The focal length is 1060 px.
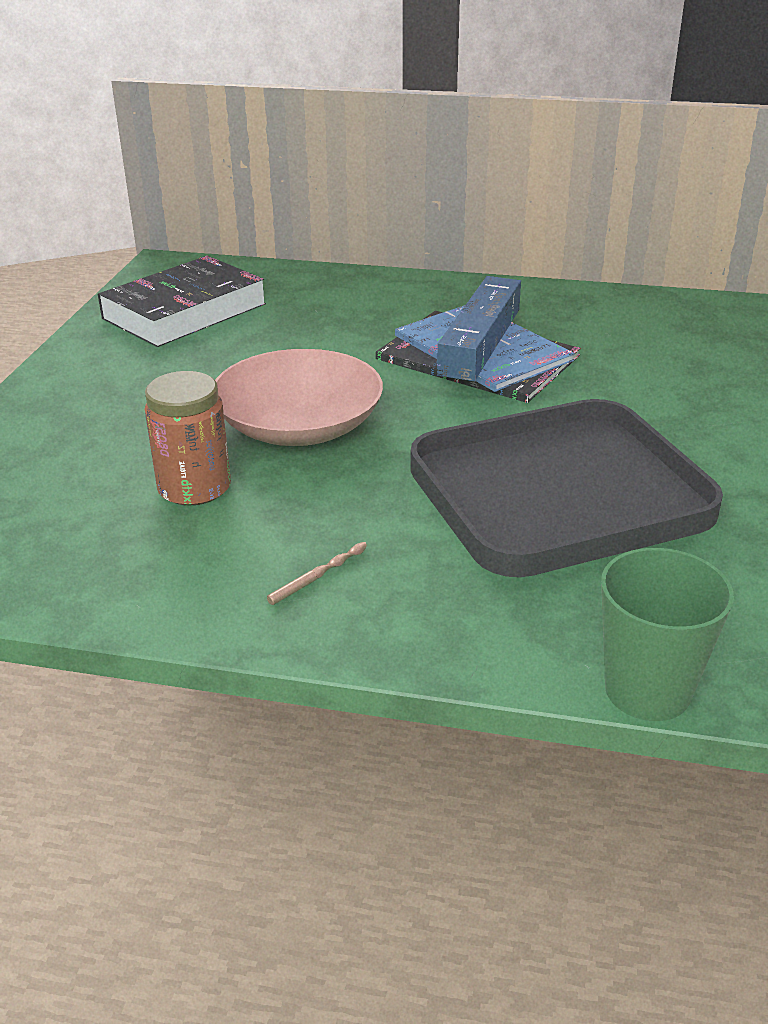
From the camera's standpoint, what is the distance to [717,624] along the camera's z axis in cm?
72.6

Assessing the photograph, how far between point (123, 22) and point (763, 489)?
294.1 centimetres

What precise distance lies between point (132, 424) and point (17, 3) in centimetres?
258.1

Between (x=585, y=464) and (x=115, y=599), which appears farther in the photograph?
(x=585, y=464)

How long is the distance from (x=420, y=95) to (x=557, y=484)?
0.62 m

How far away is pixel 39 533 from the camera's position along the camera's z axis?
98.5 cm

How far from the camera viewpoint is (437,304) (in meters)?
1.40

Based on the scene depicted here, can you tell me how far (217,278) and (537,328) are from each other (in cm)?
42.1

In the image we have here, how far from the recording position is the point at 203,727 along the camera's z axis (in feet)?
5.97

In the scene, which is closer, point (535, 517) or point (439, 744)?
point (535, 517)

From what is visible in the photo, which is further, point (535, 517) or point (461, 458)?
point (461, 458)

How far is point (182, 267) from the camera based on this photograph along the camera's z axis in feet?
4.66

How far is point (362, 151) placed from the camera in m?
1.42

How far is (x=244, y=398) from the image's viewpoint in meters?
1.16

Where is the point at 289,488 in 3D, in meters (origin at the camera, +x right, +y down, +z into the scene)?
(-0.093, -0.023, 1.043)

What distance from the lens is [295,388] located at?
3.903 feet

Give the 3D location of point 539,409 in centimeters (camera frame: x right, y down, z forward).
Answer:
(16.4, -10.8, 111.8)
